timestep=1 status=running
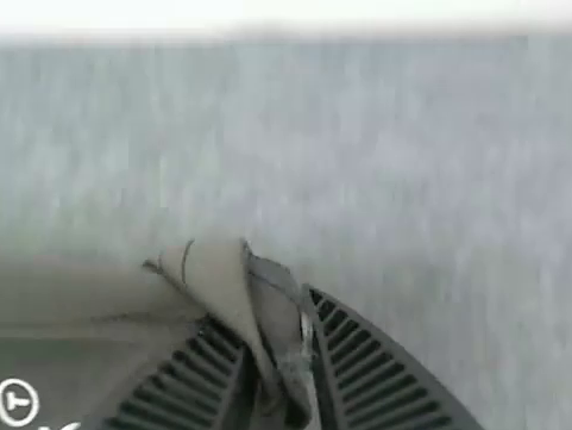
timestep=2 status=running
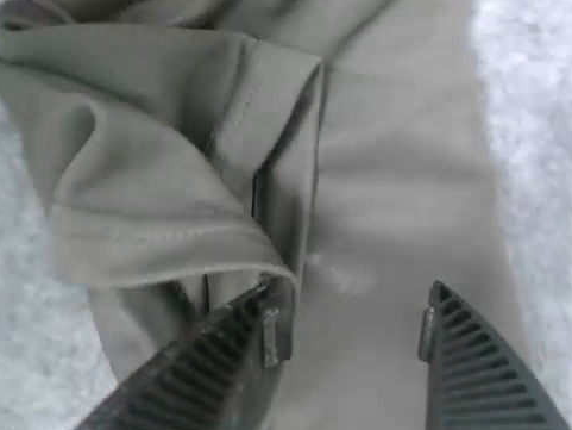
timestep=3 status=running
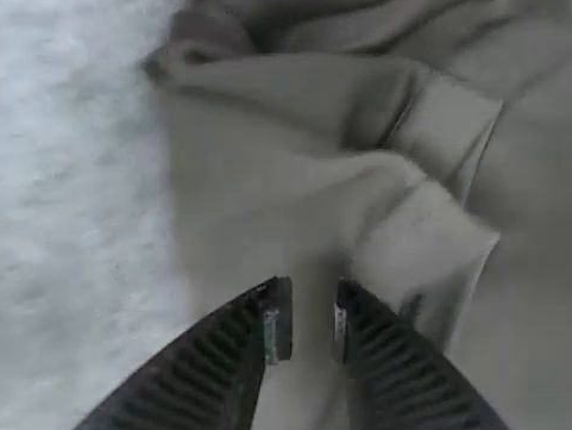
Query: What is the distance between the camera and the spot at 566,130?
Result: 0.131m
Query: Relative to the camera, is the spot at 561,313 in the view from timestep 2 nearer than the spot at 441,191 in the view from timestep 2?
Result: no
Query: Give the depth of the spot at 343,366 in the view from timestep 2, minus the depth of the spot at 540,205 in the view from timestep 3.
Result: 0.044m
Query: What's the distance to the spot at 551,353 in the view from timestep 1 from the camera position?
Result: 0.283m
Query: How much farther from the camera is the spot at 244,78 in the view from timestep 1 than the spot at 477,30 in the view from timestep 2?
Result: 0.229m
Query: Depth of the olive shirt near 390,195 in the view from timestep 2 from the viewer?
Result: 0.165m
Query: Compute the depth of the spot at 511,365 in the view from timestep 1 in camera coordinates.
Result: 0.279m
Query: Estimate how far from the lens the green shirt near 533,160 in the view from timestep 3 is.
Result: 0.134m
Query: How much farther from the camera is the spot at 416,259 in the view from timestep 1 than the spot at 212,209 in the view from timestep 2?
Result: 0.175m
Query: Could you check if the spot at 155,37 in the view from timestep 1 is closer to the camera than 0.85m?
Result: yes
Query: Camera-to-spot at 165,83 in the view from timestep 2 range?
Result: 0.143m
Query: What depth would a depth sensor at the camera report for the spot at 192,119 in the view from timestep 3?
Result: 0.141m
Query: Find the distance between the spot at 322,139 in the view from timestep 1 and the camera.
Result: 0.361m
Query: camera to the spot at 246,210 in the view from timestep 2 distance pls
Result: 0.159m
